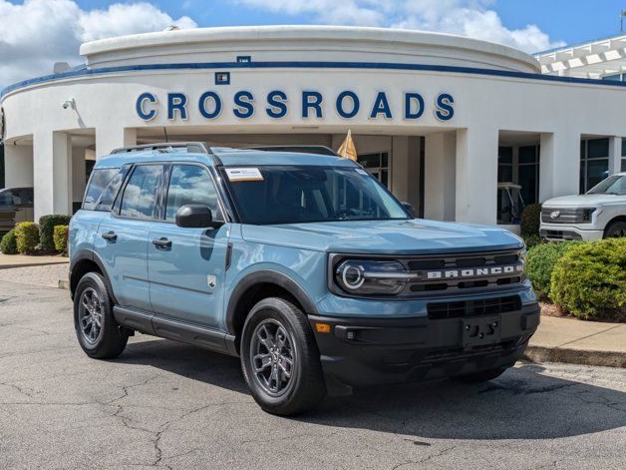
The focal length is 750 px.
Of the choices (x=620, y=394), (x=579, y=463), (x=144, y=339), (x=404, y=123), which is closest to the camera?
(x=579, y=463)

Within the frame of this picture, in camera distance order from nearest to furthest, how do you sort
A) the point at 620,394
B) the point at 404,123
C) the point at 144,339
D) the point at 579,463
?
the point at 579,463
the point at 620,394
the point at 144,339
the point at 404,123

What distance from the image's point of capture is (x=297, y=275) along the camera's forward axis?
5.21 m

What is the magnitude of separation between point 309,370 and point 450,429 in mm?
1061

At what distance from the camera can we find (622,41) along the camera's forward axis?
32677 mm

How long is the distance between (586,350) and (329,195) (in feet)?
9.94

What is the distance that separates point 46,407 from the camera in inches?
226

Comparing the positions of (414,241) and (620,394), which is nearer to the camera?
(414,241)

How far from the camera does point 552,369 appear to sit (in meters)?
7.17

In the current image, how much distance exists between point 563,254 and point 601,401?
170 inches

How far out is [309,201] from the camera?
636 cm

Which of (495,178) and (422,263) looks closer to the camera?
(422,263)

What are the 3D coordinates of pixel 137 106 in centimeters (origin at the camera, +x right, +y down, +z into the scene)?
(-468, -342, 2003)

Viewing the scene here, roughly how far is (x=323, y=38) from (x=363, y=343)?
17.2 meters

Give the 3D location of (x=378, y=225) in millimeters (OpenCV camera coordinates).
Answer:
(529, -81, 6095)

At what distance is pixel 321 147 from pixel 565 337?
3263 millimetres

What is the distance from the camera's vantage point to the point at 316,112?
19116 millimetres

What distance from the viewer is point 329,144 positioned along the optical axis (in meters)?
26.5

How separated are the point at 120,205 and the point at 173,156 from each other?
897 mm

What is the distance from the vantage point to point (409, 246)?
16.7 ft

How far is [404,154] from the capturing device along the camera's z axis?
25.0 metres

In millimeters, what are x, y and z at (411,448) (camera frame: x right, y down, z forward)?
(626, 1360, 4796)

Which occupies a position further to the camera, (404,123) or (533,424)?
(404,123)
